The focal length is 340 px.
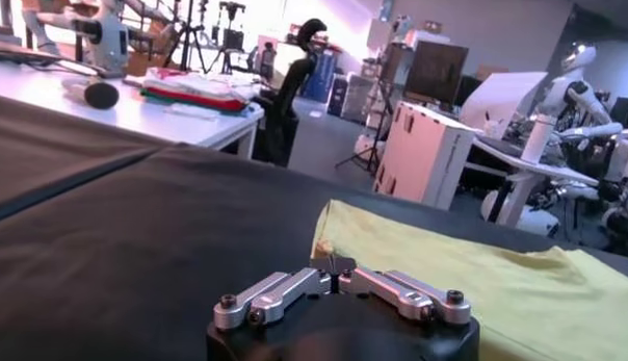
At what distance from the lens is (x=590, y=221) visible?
12.190 ft

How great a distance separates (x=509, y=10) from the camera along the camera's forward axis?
702.4 centimetres

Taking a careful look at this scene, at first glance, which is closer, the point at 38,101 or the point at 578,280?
the point at 578,280

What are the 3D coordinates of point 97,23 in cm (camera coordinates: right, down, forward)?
(-143.1, -103.4, 225.2)

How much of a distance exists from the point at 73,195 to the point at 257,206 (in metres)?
0.216

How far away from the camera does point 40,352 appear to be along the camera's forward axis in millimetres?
216

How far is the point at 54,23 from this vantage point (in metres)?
2.224

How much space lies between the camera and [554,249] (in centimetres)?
52.2

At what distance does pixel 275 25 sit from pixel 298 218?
735.0 cm

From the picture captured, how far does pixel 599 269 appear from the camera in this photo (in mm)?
509

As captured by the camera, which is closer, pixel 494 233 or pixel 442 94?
pixel 494 233

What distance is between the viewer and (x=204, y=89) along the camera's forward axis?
942 mm

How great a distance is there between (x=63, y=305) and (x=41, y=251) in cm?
7.7

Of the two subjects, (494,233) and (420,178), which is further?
(420,178)

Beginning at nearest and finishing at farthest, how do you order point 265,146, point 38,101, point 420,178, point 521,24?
1. point 38,101
2. point 420,178
3. point 265,146
4. point 521,24

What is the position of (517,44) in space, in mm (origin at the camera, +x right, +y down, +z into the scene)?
(4363, -2916, 7228)

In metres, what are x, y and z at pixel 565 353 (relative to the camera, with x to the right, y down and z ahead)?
(0.243, 0.167, 0.324)

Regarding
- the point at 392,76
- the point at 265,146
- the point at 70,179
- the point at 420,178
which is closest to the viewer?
the point at 70,179

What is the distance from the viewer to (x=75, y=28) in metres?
2.212

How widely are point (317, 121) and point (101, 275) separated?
541.5cm

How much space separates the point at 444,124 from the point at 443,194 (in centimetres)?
25.6

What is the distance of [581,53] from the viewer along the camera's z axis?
8.157 feet

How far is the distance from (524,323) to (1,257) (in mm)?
496
